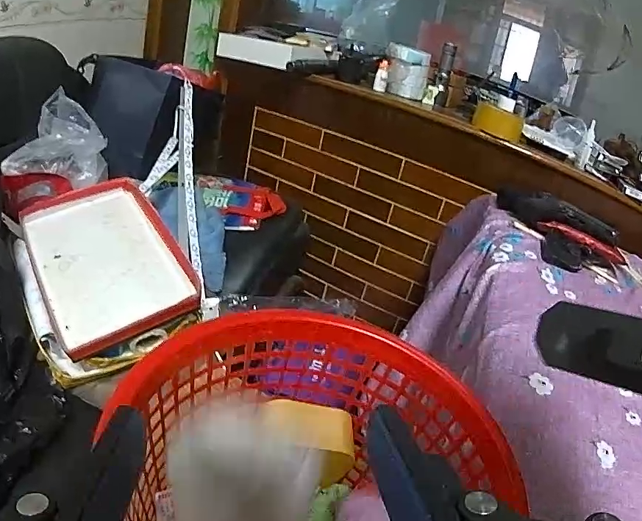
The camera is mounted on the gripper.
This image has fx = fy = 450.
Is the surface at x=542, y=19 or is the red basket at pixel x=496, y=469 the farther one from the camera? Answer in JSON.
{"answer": "surface at x=542, y=19"}
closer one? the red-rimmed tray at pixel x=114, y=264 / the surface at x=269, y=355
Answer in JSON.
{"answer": "surface at x=269, y=355"}
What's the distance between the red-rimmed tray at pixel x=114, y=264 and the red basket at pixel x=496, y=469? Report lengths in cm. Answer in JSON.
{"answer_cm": 59.4}
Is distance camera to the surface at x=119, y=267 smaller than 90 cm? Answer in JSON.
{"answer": true}
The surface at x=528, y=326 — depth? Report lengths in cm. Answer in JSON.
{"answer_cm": 39.1}
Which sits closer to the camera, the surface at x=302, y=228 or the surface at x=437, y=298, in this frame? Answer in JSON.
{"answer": "surface at x=437, y=298"}
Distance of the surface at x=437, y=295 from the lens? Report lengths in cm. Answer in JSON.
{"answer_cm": 58.9}
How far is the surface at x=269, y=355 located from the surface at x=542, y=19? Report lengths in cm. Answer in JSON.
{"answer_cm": 103.2}
